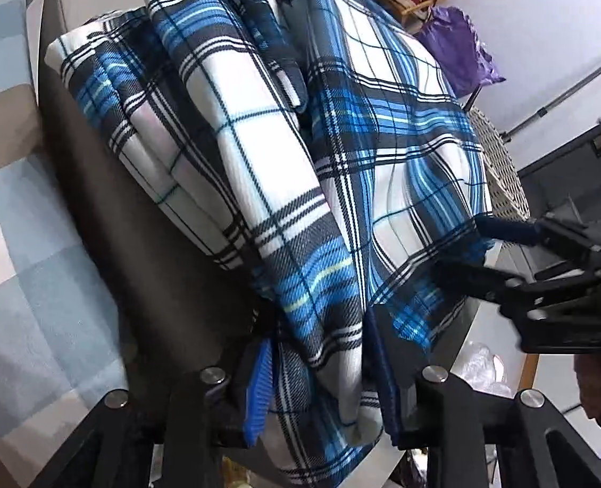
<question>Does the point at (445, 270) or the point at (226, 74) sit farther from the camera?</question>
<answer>The point at (445, 270)</answer>
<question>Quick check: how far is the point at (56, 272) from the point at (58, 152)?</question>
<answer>56 millimetres</answer>
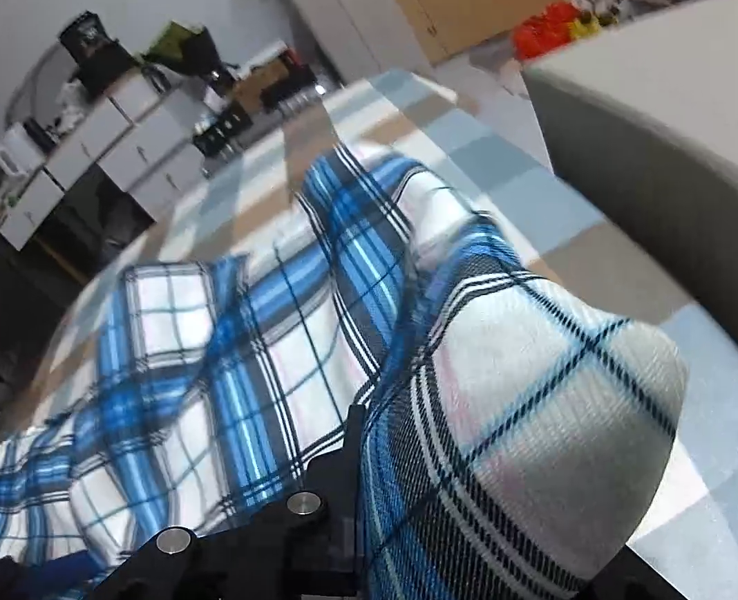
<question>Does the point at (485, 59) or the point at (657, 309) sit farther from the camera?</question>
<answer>The point at (485, 59)</answer>
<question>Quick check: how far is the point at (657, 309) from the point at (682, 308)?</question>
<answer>11 millimetres</answer>
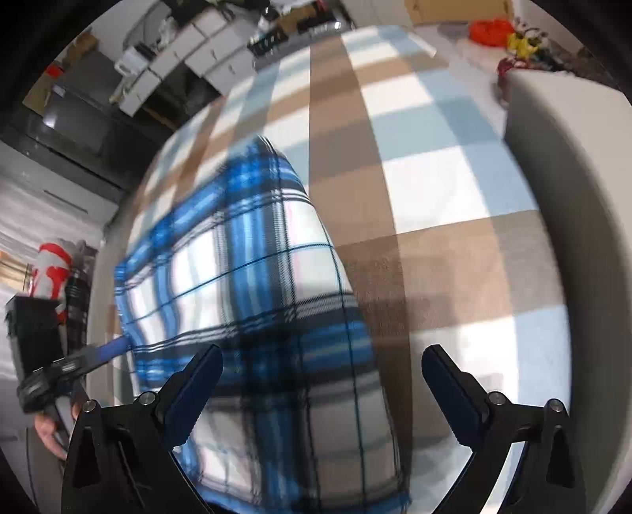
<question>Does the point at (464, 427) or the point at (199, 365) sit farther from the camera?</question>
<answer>The point at (199, 365)</answer>
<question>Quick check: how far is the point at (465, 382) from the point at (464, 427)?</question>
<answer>17 millimetres</answer>
